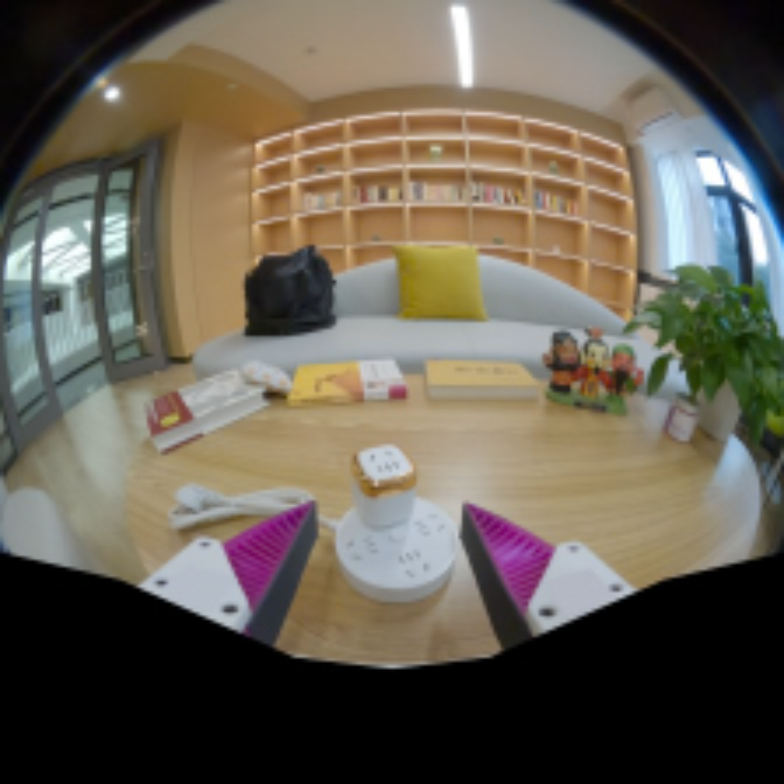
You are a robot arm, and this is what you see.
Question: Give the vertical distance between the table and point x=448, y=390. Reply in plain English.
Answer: Its height is 0.016 metres.

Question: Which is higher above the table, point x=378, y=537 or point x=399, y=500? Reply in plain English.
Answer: It's point x=399, y=500.

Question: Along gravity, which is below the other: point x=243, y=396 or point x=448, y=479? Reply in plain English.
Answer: Point x=448, y=479 is lower.

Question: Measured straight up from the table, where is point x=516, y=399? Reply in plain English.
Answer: It's 0.000 metres up.

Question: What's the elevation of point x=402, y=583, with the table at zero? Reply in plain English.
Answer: It's 0.030 metres up.

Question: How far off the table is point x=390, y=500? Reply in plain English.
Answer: It's 0.068 metres up.

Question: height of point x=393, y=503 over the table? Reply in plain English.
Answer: Its height is 0.064 metres.

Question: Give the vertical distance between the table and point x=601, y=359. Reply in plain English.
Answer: Its height is 0.089 metres.

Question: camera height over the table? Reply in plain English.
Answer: The camera is at 0.230 metres.

